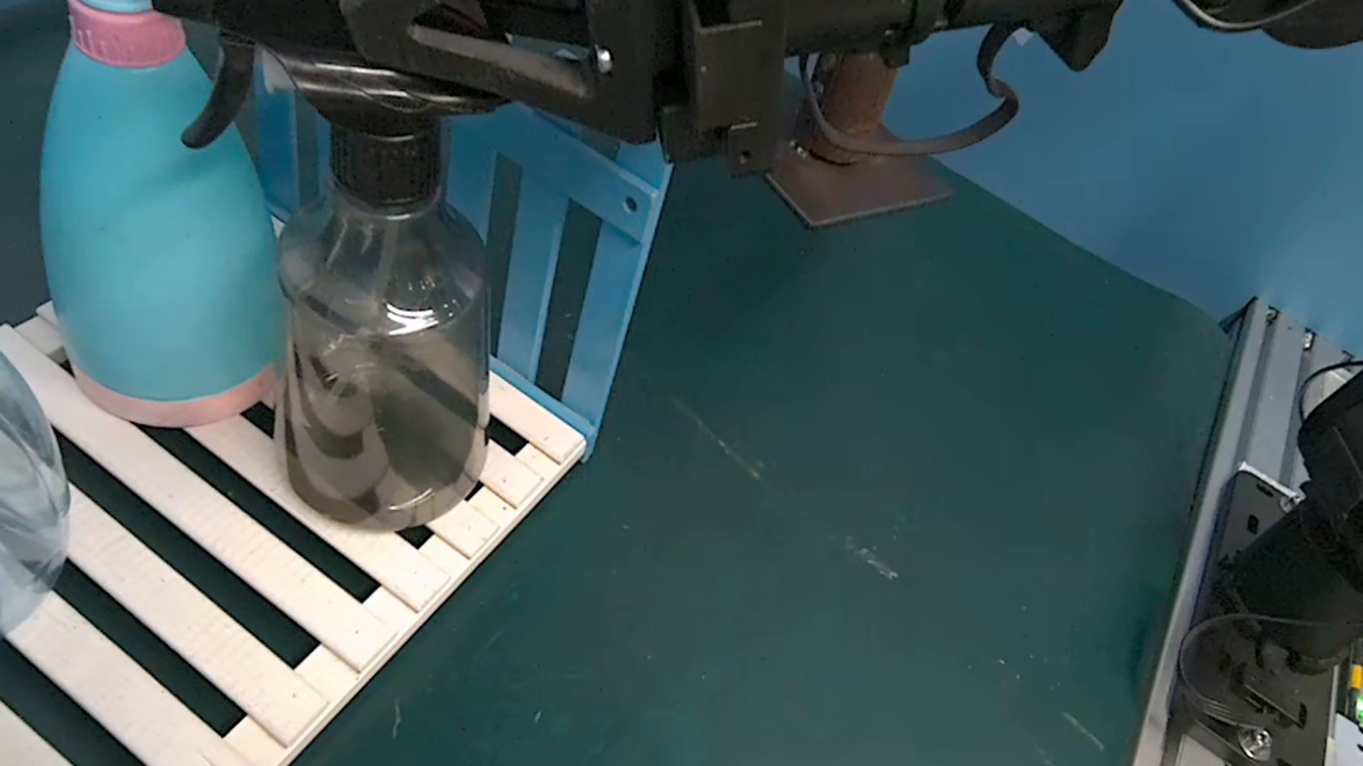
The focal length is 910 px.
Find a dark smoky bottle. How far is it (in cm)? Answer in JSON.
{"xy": [380, 373], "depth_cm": 30.0}
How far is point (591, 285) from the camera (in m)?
0.365
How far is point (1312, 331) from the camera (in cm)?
65.4
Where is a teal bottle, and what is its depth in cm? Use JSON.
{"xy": [151, 231], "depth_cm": 29.9}
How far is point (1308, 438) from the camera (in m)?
0.432
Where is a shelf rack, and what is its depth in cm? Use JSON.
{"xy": [187, 613], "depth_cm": 31.5}
